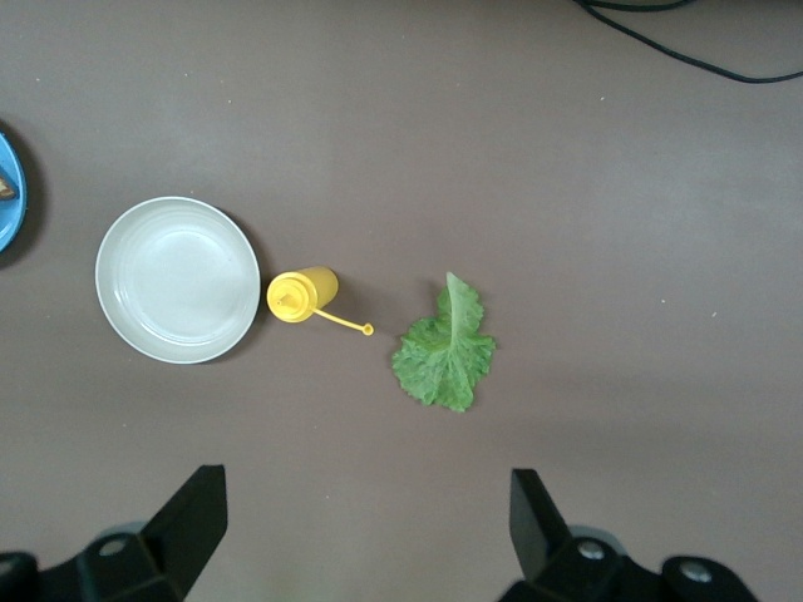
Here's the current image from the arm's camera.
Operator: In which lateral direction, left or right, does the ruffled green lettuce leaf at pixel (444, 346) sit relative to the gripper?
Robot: Right.
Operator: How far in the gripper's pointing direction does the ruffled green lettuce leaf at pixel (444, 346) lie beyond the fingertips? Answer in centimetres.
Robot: About 41.2 centimetres.
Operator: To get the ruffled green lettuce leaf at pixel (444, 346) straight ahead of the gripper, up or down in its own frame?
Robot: Down.
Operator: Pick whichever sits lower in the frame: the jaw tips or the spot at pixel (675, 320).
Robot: The jaw tips.
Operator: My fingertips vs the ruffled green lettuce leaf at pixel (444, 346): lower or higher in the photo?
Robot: Lower.
